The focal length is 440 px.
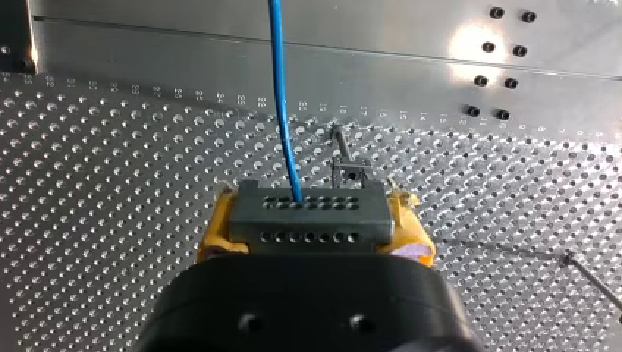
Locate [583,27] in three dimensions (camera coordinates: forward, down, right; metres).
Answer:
(0.423, -0.154, 0.258)

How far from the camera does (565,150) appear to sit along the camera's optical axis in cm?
46.9

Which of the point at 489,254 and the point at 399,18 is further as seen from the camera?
the point at 489,254

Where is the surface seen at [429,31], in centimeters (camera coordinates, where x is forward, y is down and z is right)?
(42.5, -15.1, 11.2)

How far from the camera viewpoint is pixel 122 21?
0.423 metres

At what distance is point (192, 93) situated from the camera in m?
0.448

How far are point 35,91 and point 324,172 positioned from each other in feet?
1.002

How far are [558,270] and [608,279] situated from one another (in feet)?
0.209

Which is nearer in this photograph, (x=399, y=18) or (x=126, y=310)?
(x=399, y=18)

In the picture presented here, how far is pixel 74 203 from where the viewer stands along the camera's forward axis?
1.614 feet

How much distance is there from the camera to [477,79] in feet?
1.455

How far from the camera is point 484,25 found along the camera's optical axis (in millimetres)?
424

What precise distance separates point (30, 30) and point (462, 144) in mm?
445

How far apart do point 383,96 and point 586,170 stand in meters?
0.236

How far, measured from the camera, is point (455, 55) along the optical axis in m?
0.434

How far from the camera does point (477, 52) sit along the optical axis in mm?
433

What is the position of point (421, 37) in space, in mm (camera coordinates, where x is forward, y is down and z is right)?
(427, -146, 105)

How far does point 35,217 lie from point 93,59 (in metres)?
0.196

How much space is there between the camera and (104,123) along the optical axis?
45.9 cm

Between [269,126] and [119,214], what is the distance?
0.646 ft
